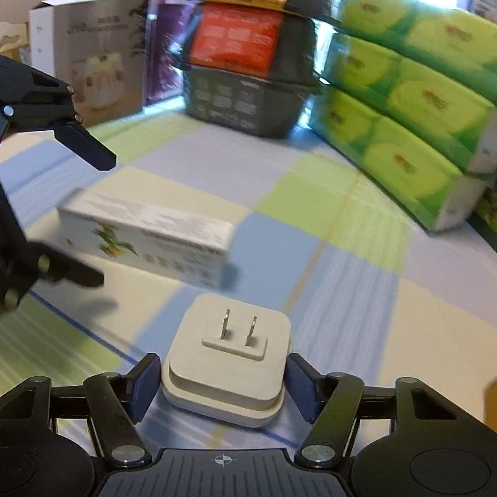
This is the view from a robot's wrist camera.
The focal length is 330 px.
the box seen at (171, 243)-the white plug adapter seen at (224, 366) closer to camera:
The white plug adapter.
the box seen at (171, 243) aperture needed:
4.3 centimeters.
the white plug adapter seen at (224, 366) breadth:
4.8 centimeters.
